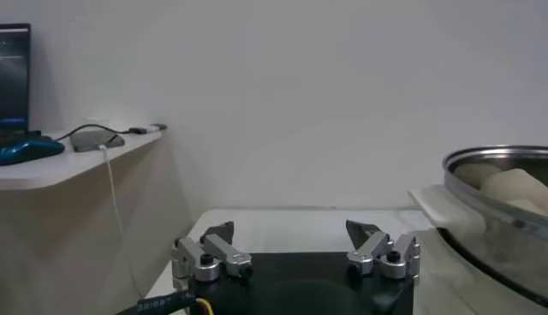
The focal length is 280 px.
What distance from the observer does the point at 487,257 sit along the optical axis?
0.855 feet

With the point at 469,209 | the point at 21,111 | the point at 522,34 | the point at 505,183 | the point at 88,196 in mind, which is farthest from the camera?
the point at 88,196

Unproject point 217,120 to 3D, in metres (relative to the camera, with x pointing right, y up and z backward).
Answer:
(-0.145, 0.097, -0.684)

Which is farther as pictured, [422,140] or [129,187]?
[129,187]

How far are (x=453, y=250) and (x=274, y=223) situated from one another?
1.342 ft

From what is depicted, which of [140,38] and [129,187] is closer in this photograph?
[140,38]

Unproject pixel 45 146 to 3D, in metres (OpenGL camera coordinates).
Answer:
(-0.385, 0.022, -0.463)

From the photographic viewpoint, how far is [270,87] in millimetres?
650

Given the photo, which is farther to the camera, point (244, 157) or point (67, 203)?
point (67, 203)

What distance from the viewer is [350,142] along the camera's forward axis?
669 mm

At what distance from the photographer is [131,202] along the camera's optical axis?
0.77m

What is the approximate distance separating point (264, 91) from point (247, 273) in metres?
0.55

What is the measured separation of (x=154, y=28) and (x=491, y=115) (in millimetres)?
785

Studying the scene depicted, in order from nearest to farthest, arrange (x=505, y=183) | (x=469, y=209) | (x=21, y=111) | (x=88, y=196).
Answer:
(x=469, y=209)
(x=505, y=183)
(x=21, y=111)
(x=88, y=196)

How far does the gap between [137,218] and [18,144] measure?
39.5 cm

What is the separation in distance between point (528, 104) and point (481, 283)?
55.1 centimetres

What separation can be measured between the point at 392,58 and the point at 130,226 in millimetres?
802

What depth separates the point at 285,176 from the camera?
70.9cm

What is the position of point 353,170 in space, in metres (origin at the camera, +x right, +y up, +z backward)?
(0.187, -0.026, -0.688)

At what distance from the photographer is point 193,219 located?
76.8cm

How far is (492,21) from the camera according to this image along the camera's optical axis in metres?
0.57

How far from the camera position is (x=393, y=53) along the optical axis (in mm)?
604

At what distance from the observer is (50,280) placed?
867 mm
